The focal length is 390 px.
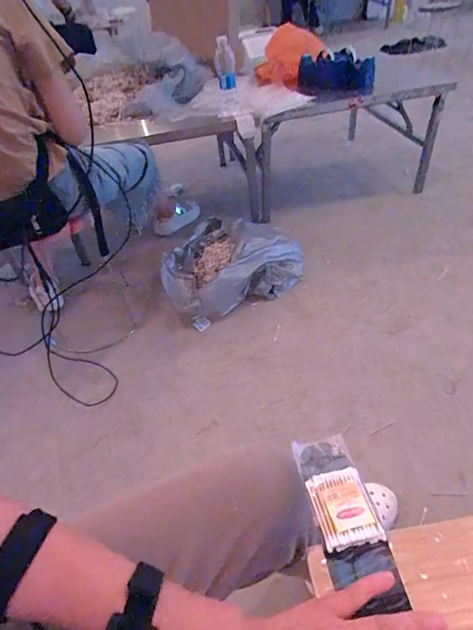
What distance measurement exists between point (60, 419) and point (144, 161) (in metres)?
0.872

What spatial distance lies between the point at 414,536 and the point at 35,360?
104.9 cm

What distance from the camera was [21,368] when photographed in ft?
3.687

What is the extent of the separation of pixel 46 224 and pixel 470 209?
1.690 m

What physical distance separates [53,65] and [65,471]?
3.087 feet

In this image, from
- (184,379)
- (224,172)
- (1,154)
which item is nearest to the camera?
(1,154)

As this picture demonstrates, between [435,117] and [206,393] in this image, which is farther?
[435,117]

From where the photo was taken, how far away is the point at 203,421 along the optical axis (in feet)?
3.454

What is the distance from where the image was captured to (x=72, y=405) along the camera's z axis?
43.40 inches

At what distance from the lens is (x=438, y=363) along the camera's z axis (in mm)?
1117

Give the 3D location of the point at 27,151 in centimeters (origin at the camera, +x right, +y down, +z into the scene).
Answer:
(-43.5, -34.1, 81.5)

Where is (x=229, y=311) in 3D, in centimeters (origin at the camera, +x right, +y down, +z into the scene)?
(-2.6, -1.1, 134.0)

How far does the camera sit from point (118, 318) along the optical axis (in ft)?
4.565

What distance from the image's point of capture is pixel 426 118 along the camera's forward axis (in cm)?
159.2

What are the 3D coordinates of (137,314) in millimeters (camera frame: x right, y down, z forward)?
(-350, -1, 1387)

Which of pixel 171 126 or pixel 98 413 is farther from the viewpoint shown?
pixel 171 126

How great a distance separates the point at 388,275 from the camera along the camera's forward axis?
1.419 meters

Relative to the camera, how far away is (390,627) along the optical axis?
303 millimetres

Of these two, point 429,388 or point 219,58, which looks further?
point 219,58

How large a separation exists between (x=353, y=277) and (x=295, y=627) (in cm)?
126.5

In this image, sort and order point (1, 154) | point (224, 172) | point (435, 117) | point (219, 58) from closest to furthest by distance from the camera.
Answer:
point (1, 154) → point (219, 58) → point (435, 117) → point (224, 172)

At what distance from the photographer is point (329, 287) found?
138.6 centimetres
